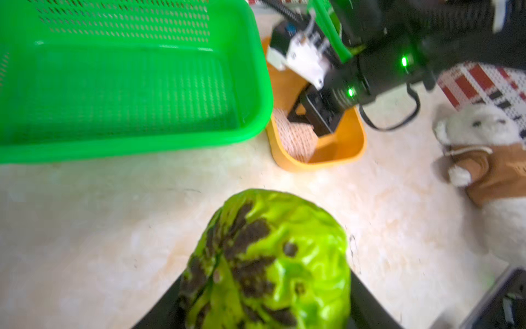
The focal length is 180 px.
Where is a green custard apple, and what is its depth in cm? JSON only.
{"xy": [267, 272], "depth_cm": 5.4}
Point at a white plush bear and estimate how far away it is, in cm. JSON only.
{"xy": [479, 132], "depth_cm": 39.6}
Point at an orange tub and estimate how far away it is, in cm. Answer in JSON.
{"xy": [340, 147], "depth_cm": 35.4}
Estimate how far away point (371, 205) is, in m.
0.350
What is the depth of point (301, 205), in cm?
6.8
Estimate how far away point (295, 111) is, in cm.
31.6
